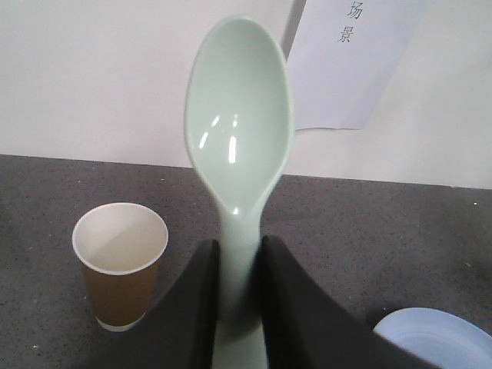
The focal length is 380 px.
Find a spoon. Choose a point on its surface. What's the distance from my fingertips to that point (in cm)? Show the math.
Where the fingertips would meet: at (238, 263), depth ≈ 12.0 cm
Spoon: at (240, 118), depth ≈ 12.9 cm
Forward = object depth − fingertip depth = 12.9 − 12.0 = 0.9 cm
Right of the fingertips ≈ 0.1 cm
Down from the fingertips ≈ -4.7 cm
Total distance = √(forward² + right² + down²) = √(0.9² + 0.1² + (-4.7)²) = 4.8 cm
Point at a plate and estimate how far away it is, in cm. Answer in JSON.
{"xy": [436, 336], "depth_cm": 48.7}
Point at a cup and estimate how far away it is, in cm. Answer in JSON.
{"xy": [118, 237], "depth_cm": 41.7}
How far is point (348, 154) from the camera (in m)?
0.697
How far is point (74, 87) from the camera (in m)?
0.554
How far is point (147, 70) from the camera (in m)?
0.550
